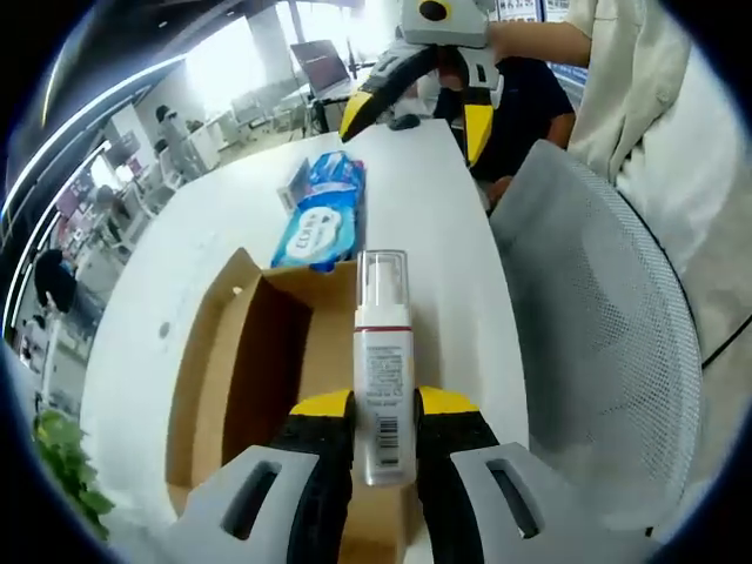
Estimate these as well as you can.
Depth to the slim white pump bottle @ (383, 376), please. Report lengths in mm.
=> 102 mm
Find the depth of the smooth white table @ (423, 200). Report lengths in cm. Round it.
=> 41 cm
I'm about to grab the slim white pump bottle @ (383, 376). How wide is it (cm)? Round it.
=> 3 cm
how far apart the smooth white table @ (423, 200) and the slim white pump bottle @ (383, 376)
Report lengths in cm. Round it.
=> 37 cm
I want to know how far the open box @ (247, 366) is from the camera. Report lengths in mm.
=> 204 mm
